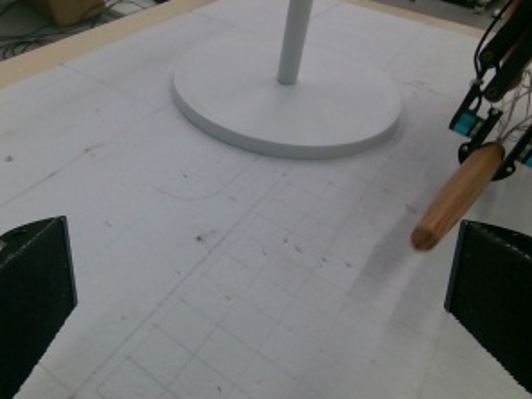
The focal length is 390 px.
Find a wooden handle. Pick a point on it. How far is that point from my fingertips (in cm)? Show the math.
Where the fingertips would meet: at (254, 238), depth ≈ 11.4 cm
Wooden handle: at (466, 186), depth ≈ 22.6 cm
Ahead = object depth − fingertip depth = 22.6 − 11.4 = 11.2 cm
Right of the fingertips ≈ 13.3 cm
Down from the fingertips ≈ -2.3 cm
Total distance = √(ahead² + right² + down²) = √(11.2² + 13.3² + (-2.3)²) = 17.5 cm
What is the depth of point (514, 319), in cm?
6.5
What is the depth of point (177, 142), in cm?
30.5
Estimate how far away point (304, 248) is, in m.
0.237
